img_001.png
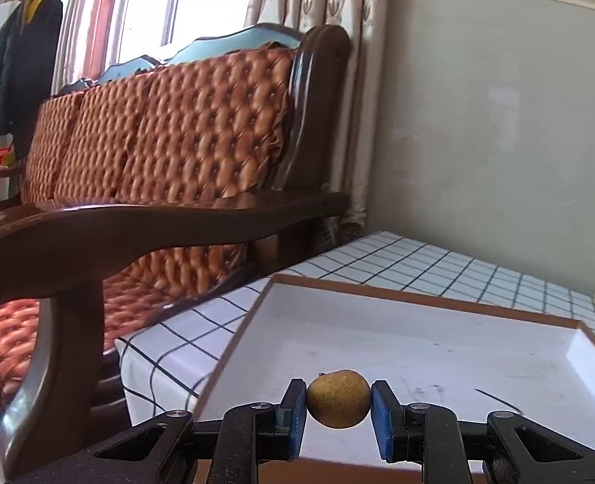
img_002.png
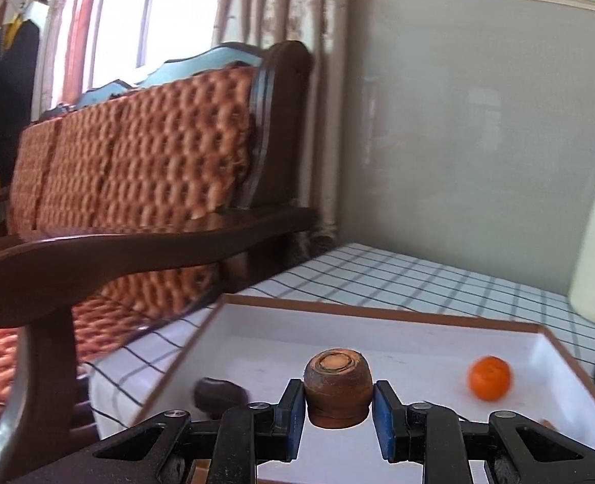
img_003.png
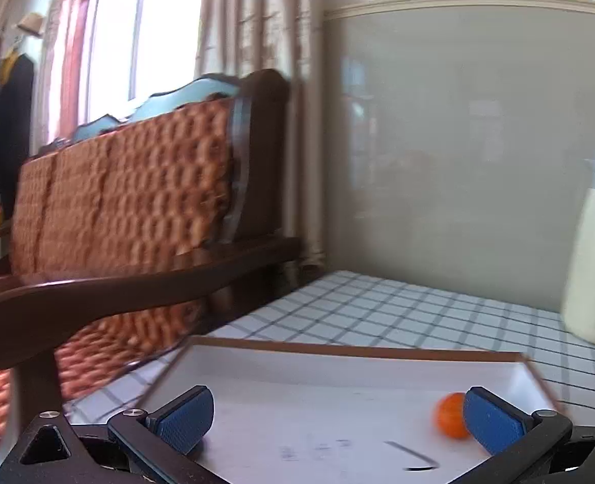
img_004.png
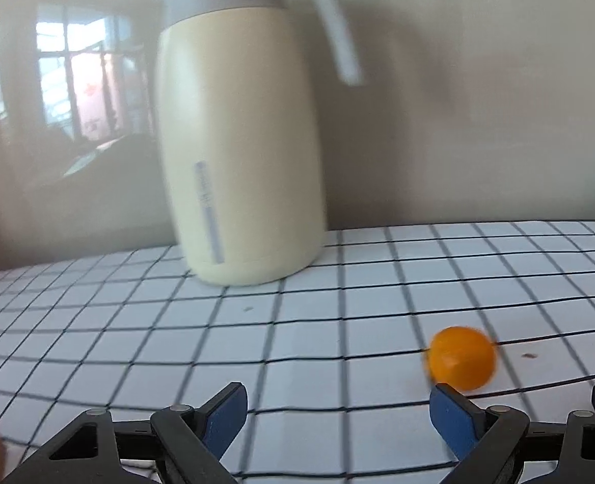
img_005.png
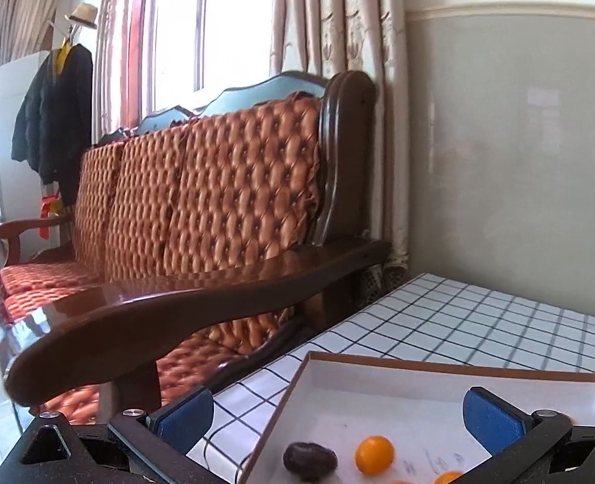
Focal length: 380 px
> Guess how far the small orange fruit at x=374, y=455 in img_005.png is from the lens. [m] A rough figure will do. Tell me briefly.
Depth: 0.26 meters.
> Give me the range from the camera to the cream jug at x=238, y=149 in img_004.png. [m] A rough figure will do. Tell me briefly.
Roughly 0.26 meters from the viewpoint.
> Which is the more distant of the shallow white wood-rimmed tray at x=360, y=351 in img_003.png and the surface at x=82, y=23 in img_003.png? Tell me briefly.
It's the surface at x=82, y=23 in img_003.png.
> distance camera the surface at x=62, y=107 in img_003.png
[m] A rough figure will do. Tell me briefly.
Roughly 1.54 meters.
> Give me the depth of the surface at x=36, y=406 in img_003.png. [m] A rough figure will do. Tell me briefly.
That's 0.34 meters.
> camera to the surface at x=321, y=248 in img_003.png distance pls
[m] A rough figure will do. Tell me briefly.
It's roughly 0.79 meters from the lens.
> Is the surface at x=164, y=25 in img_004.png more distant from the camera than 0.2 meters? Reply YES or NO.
YES.
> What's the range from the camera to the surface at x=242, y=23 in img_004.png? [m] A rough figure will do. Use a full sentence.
The camera is 0.24 meters from the surface at x=242, y=23 in img_004.png.
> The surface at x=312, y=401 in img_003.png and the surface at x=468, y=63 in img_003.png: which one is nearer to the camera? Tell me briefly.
Looks like the surface at x=312, y=401 in img_003.png.
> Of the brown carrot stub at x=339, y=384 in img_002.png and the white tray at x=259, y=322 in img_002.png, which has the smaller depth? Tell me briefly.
Pretty sure it's the brown carrot stub.
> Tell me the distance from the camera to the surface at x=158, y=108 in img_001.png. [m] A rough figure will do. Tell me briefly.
Close to 0.86 meters.
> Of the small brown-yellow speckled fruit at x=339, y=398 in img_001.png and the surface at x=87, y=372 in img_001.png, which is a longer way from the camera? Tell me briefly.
That would be the surface at x=87, y=372 in img_001.png.
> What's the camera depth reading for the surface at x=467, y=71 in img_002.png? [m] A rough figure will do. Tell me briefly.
Maybe 0.60 meters.
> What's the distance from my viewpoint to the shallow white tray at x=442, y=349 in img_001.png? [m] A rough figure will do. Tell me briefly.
The depth is 0.33 meters.
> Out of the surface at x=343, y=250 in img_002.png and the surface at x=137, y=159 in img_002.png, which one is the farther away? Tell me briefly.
It would be the surface at x=137, y=159 in img_002.png.
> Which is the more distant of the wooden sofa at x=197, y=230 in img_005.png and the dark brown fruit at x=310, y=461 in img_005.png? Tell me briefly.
It's the wooden sofa.
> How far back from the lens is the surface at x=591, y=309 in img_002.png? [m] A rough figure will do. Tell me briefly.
Somewhere near 0.43 meters.
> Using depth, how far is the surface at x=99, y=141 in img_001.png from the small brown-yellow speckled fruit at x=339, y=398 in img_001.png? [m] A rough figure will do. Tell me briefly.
Estimated: 1.15 meters.
